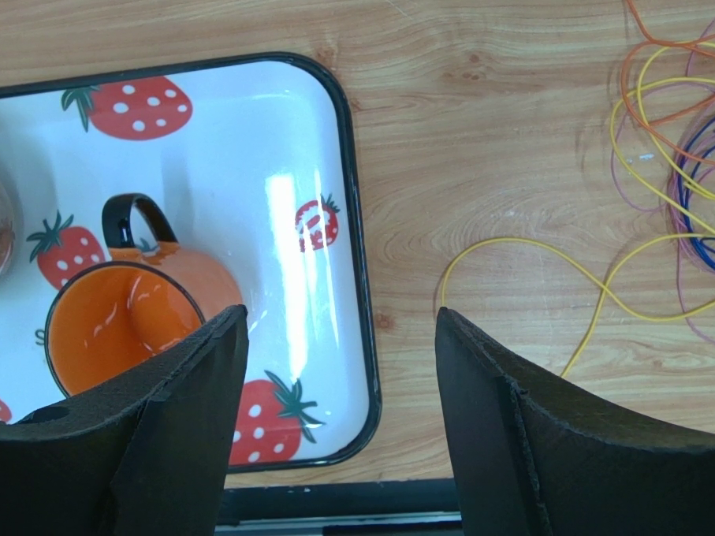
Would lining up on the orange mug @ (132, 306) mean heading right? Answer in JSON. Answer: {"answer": false}
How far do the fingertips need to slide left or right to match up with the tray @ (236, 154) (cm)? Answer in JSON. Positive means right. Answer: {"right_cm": -6.9}
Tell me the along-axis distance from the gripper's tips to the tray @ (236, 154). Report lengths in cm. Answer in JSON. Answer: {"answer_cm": 17.9}
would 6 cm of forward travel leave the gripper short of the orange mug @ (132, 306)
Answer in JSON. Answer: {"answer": true}
